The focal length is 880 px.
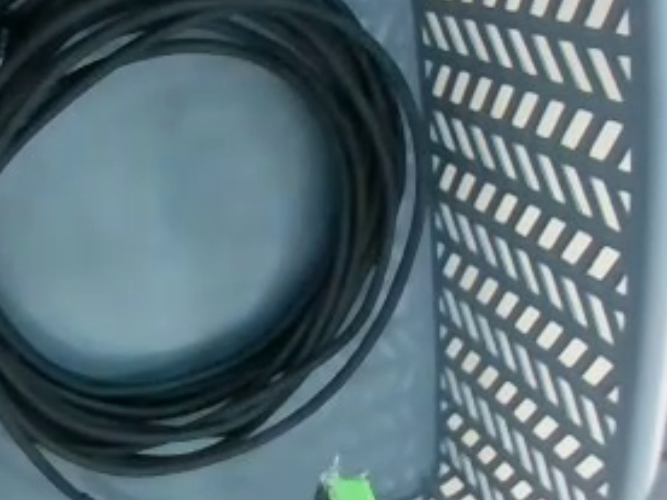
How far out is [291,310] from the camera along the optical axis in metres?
0.32

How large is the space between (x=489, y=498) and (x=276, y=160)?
0.516 ft

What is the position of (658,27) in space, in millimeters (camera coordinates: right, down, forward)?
(78, -52, 196)

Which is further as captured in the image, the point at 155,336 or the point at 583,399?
the point at 155,336

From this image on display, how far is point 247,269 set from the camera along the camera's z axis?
0.31 meters

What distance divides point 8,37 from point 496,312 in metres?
0.18

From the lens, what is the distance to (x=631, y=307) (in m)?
0.23

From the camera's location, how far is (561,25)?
0.750 feet

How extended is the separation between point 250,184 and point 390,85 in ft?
0.20

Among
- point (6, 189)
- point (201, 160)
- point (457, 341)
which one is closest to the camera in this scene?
point (6, 189)

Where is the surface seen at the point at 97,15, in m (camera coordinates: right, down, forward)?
(-0.065, -0.067, 0.236)

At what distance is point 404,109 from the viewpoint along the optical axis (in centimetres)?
28.2

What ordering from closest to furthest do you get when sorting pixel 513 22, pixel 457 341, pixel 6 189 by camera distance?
pixel 513 22 < pixel 6 189 < pixel 457 341

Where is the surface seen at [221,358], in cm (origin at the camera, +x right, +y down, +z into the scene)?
(-4.1, 4.0, 32.3)

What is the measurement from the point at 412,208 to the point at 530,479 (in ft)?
0.34

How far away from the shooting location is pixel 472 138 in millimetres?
290

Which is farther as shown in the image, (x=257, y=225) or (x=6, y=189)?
(x=257, y=225)

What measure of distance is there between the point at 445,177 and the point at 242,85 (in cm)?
8.0

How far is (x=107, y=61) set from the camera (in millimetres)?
239

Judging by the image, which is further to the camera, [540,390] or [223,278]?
[223,278]

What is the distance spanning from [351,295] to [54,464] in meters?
0.13

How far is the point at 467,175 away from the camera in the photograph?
29.8 centimetres

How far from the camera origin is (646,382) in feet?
0.77
